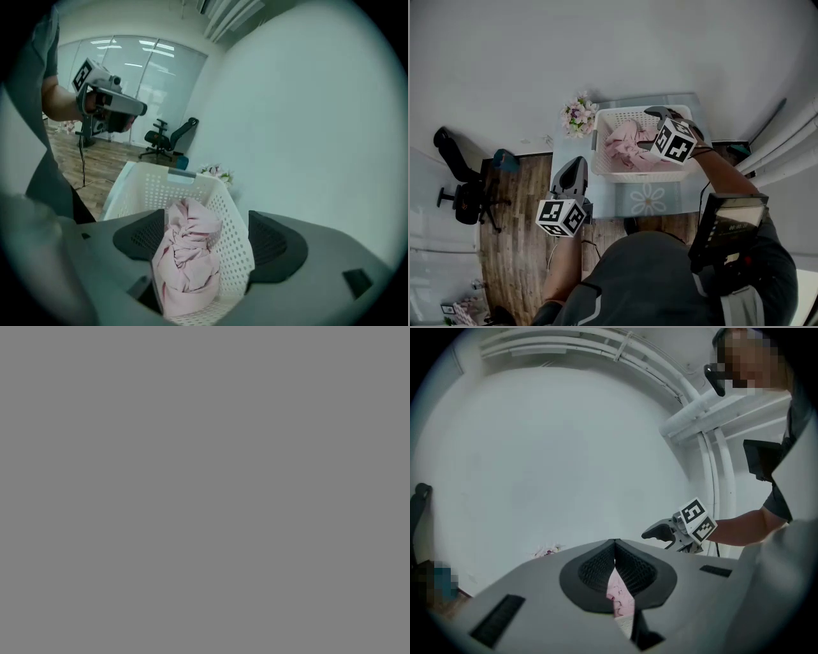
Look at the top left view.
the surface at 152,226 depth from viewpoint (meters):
0.057
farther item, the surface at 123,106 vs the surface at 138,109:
surface at 138,109
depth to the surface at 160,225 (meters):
0.071
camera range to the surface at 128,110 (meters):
0.138
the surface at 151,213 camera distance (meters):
0.062
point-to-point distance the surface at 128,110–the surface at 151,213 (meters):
0.185
